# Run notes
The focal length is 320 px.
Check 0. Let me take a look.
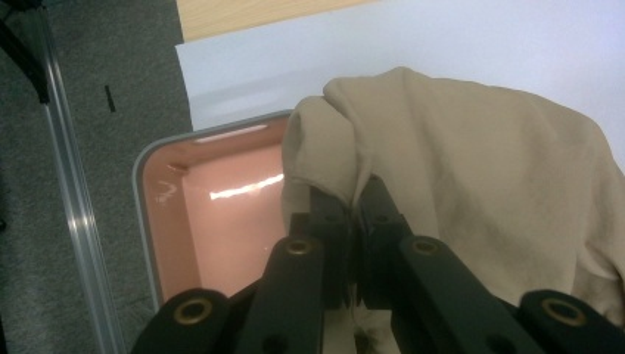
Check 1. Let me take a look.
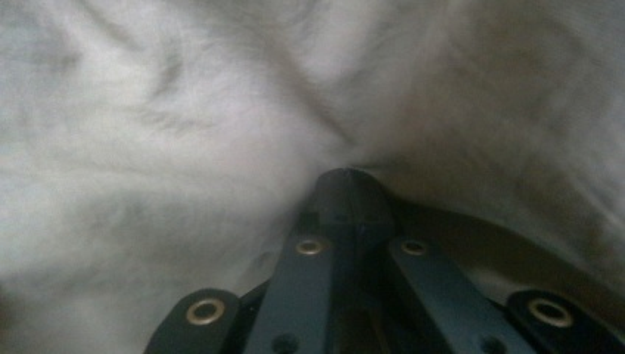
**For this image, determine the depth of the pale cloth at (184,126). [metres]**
The camera is 0.105 m from the pale cloth at (184,126).

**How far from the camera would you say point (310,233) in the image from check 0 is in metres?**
Close to 0.082 m.

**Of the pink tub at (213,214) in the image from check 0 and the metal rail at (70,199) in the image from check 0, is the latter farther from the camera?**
Yes

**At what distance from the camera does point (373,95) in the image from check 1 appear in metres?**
I'd estimate 0.102 m.

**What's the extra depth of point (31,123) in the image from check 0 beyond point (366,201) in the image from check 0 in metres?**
I'd say 1.005 m.

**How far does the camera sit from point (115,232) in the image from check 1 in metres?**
Somewhere near 0.109 m.

